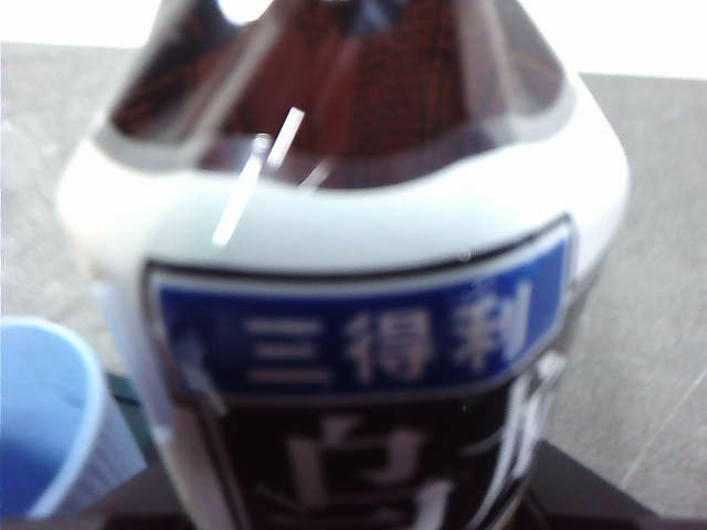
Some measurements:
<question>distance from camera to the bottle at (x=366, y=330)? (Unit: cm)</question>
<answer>It's about 8.7 cm away.</answer>
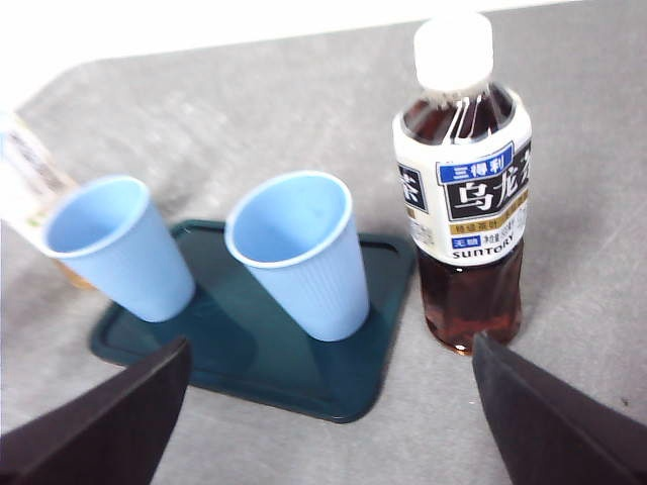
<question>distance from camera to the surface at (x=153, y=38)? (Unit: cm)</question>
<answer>It's about 81.3 cm away.</answer>
